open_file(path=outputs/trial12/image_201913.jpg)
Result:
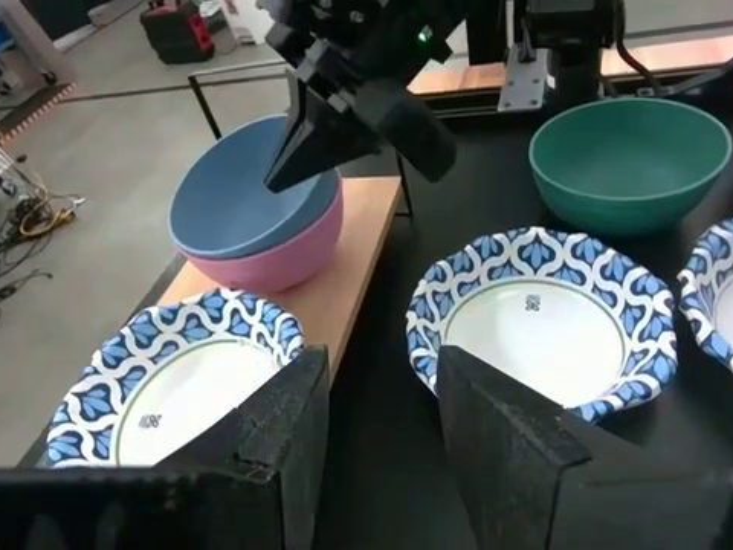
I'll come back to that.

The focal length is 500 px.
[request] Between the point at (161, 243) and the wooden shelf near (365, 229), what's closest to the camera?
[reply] The wooden shelf near (365, 229).
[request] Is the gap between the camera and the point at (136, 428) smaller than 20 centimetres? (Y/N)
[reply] N.
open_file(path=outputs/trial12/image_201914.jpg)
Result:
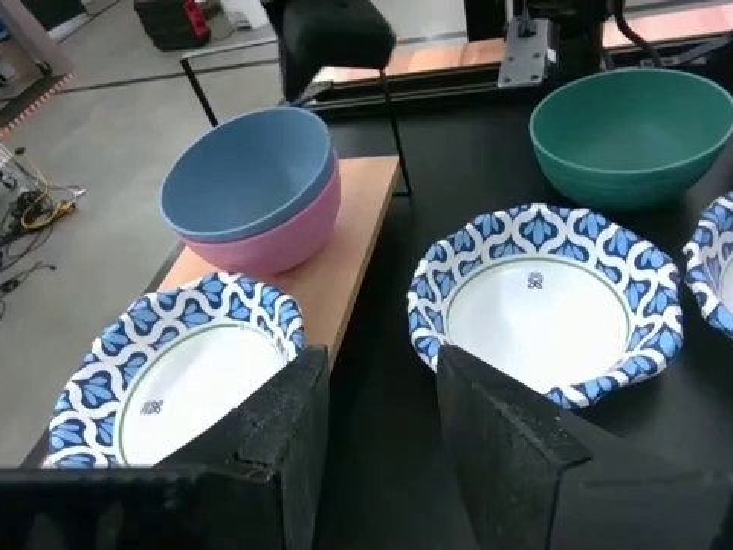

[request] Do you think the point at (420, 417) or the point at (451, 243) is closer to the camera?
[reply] The point at (420, 417).
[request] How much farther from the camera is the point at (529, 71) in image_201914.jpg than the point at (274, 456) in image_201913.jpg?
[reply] 54.1 centimetres.
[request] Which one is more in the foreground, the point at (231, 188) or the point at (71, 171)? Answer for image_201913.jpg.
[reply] The point at (231, 188).
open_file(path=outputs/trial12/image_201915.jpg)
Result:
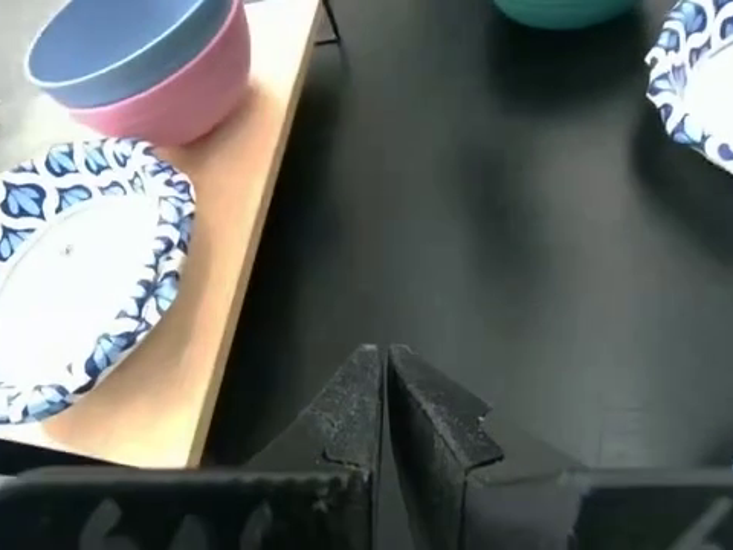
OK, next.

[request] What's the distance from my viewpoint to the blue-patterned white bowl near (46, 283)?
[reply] 32.2 centimetres.
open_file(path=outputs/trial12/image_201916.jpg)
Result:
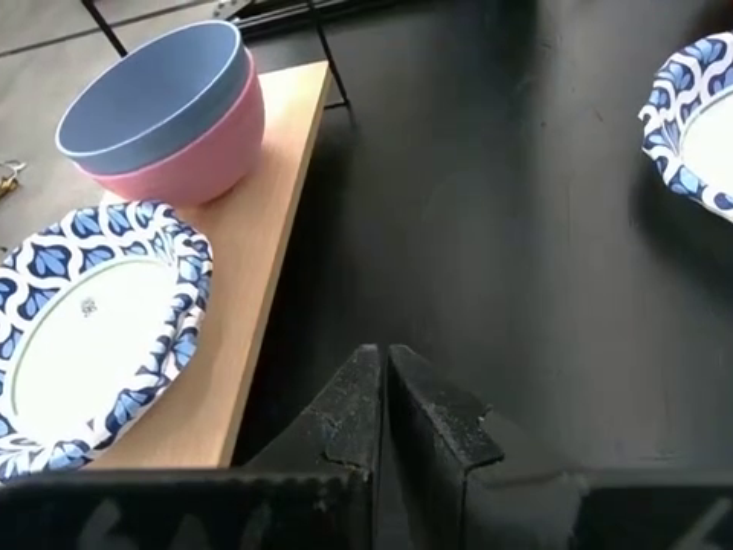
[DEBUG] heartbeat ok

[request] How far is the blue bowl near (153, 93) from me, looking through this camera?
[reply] 39.5 centimetres.
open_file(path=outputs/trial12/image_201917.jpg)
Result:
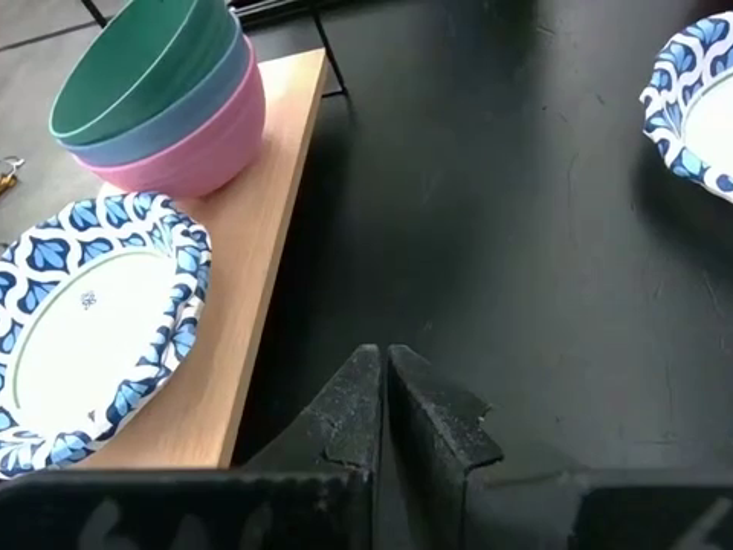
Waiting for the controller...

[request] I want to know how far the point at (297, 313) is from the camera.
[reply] 35.1 centimetres.
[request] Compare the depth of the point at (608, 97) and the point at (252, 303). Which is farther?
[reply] The point at (608, 97).
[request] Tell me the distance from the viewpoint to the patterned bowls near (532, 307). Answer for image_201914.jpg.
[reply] 39.6 centimetres.
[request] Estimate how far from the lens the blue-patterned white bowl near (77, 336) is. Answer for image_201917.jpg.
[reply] 33.1 centimetres.
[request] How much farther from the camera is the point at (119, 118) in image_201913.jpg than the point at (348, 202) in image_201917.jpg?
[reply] 302.8 centimetres.
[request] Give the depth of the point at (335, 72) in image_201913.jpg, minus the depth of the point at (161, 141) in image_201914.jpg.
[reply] -255.6 centimetres.
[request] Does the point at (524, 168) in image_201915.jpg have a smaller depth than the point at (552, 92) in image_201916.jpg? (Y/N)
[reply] Y.
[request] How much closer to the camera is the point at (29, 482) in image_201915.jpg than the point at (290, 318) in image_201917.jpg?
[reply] 31.7 centimetres.
